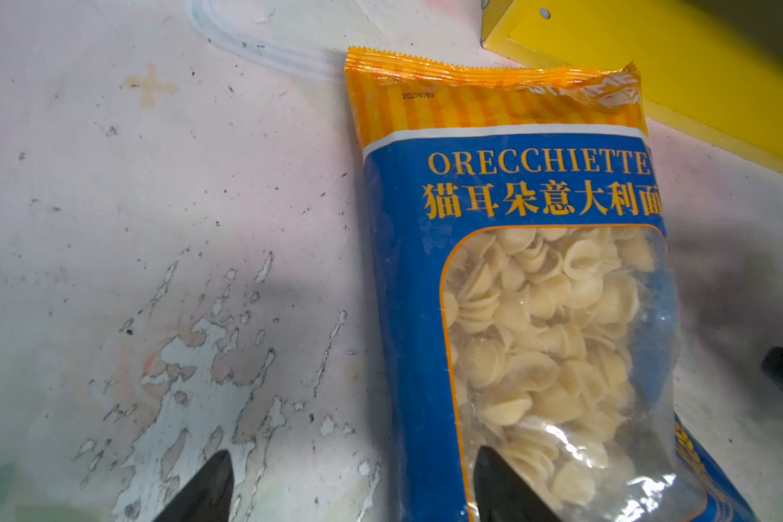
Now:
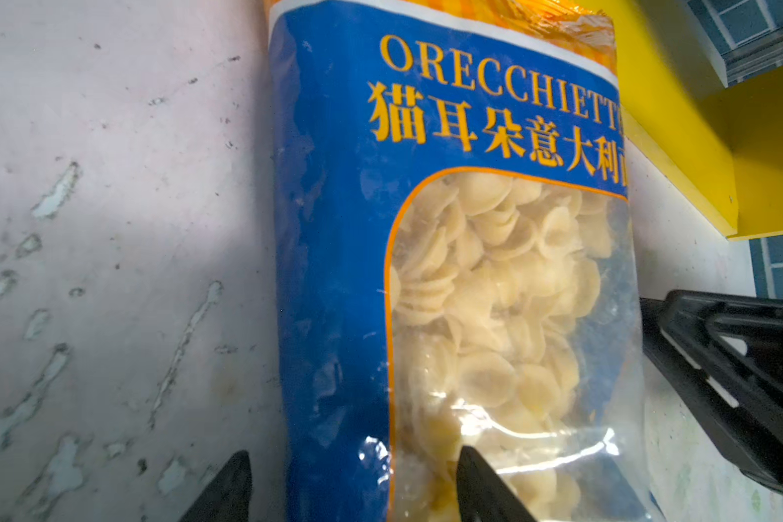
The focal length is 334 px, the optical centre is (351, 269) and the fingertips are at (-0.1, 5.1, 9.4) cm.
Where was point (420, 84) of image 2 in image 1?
[456, 179]
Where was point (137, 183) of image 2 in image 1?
[299, 258]
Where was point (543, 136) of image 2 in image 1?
[555, 194]
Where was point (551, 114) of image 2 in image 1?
[562, 176]
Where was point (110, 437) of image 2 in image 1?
[295, 399]
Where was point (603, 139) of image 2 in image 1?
[617, 184]
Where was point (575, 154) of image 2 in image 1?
[587, 201]
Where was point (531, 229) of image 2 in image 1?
[558, 259]
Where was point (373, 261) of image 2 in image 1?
[432, 292]
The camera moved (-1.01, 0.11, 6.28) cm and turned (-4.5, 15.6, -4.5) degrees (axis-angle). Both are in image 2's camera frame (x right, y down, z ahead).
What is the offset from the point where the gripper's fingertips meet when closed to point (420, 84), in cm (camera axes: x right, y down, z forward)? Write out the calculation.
Match in image 1: (456, 179)
Lens distortion: small
Corrected for the turn = (456, 179) rotated by (4.5, -15.6, 4.5) degrees = (371, 160)
Parallax in y = 160 - 84 = 76 px
Pixels from centre = 160 - 269 = -109 px
Depth = (focal length × move down - pixels from centre × move ahead) / parallax = (334 × 0.11 - (-109) × 6.28) / 76 = (36.74 - (-684.52)) / 76 = 721.26 / 76 = 9.5 cm
Right of the camera ≈ 2.0 cm
Down from the camera ≈ -4.9 cm
From the fingertips = (right, down, depth) - fingertips = (2.0, -4.9, 9.5) - (-0.1, 5.1, 9.4) = (2.1, -10.0, 0.1) cm
Between the fingers? no
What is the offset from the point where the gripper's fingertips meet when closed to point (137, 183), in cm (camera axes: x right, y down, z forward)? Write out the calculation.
Match in image 1: (299, 258)
Lens distortion: small
Corrected for the turn = (299, 258) rotated by (4.5, -15.6, 4.5) degrees = (201, 221)
Parallax in x = 201 - 137 = 64 px
Pixels from centre = 201 - 351 = -150 px
Depth = (focal length × move right - pixels from centre × move ahead) / parallax = (334 × (-1.01) - (-150) × 6.28) / 64 = (-337.34 - (-942)) / 64 = 604.66 / 64 = 9.4 cm
Right of the camera = (x - centre x) × depth / focal length = (137 - 351) × 9.4 / 334 = -6.0 cm
Down from the camera = (y - centre y) × depth / focal length = (183 - 269) × 9.4 / 334 = -2.4 cm
From the fingertips = (right, down, depth) - fingertips = (-6.0, -2.4, 9.4) - (-0.1, 5.1, 9.4) = (-5.9, -7.5, 0.0) cm
Between the fingers? no
